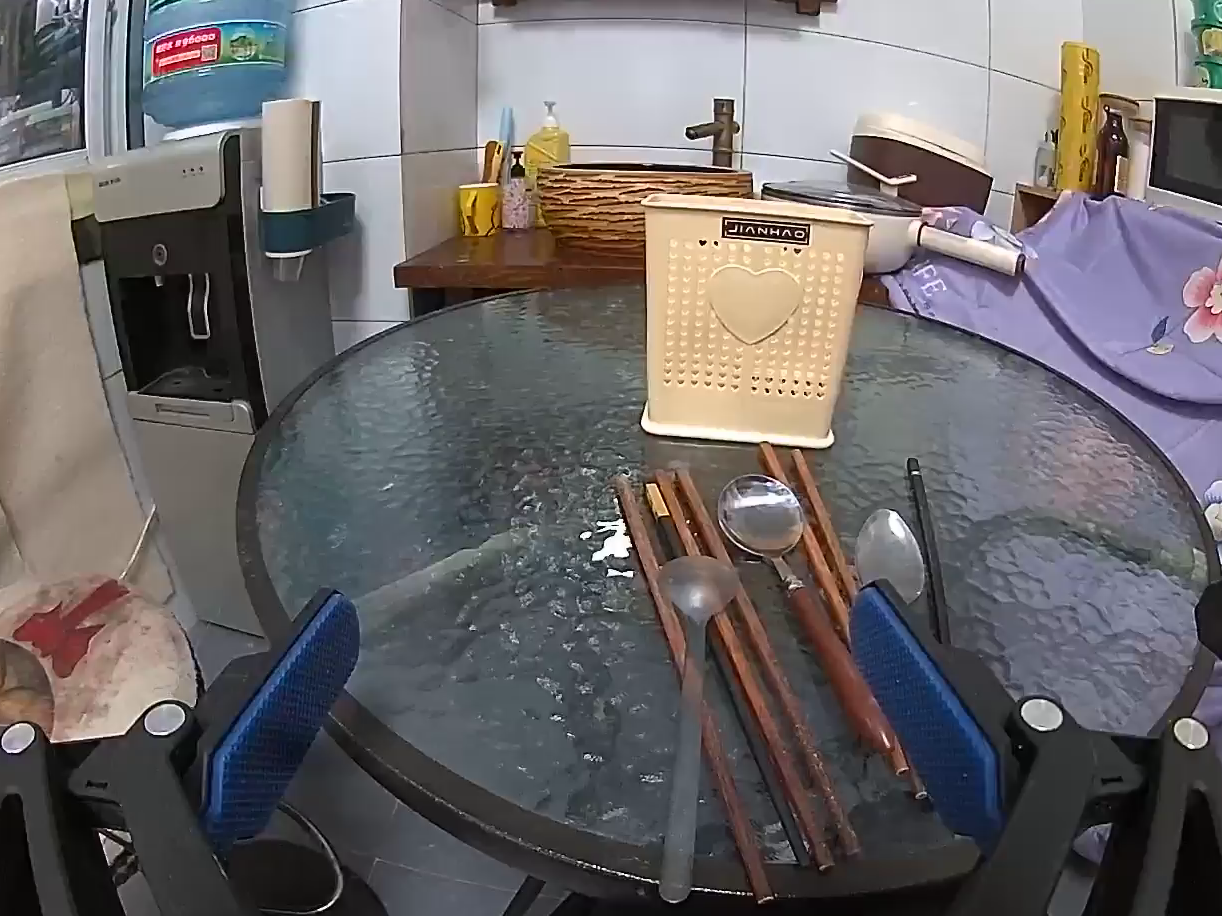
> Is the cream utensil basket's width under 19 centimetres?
Yes
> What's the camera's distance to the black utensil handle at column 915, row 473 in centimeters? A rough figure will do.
36 centimetres
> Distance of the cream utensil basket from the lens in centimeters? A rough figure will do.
36 centimetres
